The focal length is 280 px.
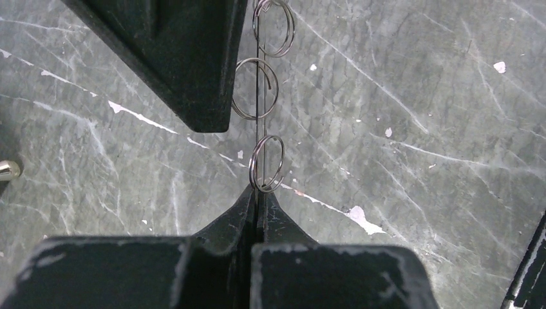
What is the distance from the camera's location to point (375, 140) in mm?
254

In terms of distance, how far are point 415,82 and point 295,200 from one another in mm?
154

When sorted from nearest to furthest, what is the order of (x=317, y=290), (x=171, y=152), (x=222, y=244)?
(x=317, y=290), (x=222, y=244), (x=171, y=152)

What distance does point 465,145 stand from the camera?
9.35 inches

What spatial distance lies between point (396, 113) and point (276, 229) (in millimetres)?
210

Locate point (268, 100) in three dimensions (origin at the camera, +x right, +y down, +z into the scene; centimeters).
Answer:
(-0.4, -5.7, 28.1)

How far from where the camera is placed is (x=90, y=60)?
1.098ft

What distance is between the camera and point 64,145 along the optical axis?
33.1 cm

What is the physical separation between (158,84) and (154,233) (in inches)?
10.07

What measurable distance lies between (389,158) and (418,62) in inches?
3.62

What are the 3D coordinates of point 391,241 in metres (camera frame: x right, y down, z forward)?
(0.105, 0.075, 0.244)

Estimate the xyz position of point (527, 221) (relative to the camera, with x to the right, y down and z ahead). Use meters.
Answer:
(0.207, 0.053, 0.223)

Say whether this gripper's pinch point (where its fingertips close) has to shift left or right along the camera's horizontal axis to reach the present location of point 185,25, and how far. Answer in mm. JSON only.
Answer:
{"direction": "left", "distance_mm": 17}

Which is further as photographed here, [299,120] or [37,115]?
[37,115]

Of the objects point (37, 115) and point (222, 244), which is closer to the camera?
point (222, 244)

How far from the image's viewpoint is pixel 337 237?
0.25 meters

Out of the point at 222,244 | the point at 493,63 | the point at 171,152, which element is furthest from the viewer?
the point at 171,152

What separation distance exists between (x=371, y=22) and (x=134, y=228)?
12.66 inches

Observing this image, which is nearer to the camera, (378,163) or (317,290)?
(317,290)

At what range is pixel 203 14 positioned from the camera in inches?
2.97

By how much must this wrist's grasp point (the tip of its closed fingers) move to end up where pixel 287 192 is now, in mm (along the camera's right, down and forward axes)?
(21, 18, 118)

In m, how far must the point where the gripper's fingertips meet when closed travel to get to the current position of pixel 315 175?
0.12

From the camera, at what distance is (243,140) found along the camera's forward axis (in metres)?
0.28

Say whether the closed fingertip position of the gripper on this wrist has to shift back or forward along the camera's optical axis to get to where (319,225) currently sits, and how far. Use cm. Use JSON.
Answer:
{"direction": "forward", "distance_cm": 10.9}

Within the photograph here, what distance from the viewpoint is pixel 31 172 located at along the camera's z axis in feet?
1.11

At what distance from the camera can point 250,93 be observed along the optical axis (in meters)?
0.28

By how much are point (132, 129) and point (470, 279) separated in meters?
0.36
